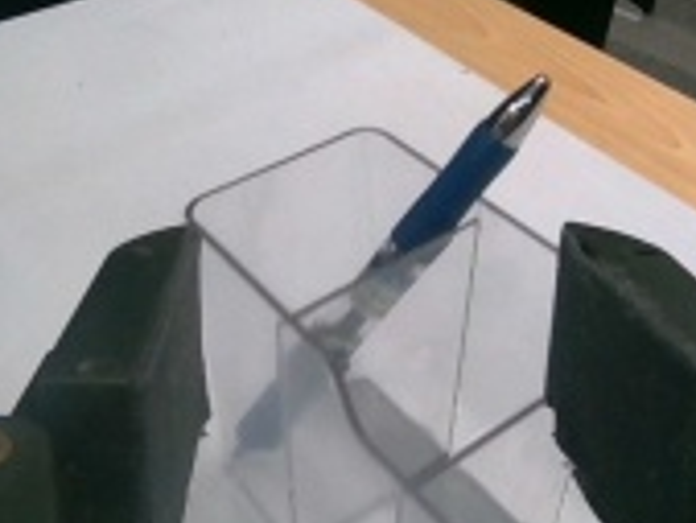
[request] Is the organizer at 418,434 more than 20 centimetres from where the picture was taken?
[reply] yes
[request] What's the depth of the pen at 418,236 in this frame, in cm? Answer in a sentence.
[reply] The distance from the camera to the pen at 418,236 is 21.5 centimetres.
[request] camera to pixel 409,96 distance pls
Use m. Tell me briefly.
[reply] The z-distance from the camera to pixel 409,96 is 0.439 metres.
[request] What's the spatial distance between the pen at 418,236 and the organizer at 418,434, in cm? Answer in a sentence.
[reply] The vector from the pen at 418,236 to the organizer at 418,434 has a length of 9.3 centimetres.
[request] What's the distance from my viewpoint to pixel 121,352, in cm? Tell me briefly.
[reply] The z-distance from the camera to pixel 121,352 is 7.7 centimetres.
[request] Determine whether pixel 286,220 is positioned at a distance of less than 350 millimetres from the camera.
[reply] yes
